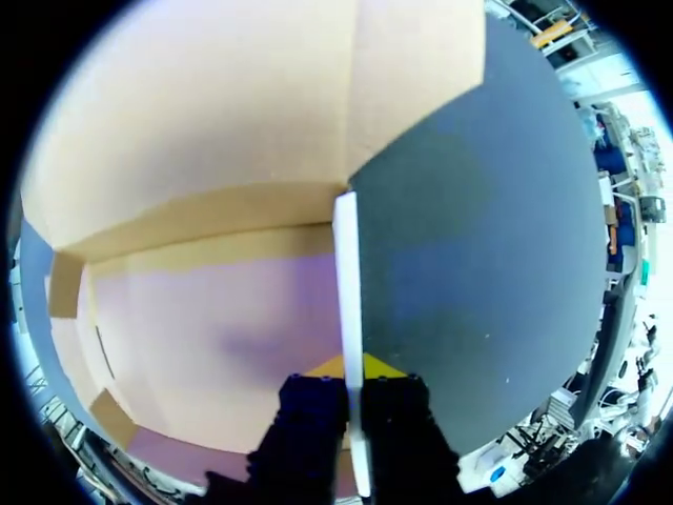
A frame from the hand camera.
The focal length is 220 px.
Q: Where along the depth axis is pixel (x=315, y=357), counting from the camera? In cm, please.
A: I'd estimate 11.2 cm.
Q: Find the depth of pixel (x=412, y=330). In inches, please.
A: Close to 4.5 in.
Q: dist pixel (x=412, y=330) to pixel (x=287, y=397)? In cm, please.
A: That's roughly 7.5 cm.
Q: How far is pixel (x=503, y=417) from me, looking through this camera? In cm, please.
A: Approximately 14.7 cm.
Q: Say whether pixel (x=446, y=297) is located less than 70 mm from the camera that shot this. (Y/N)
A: N
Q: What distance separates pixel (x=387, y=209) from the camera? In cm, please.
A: 10.6 cm or so.
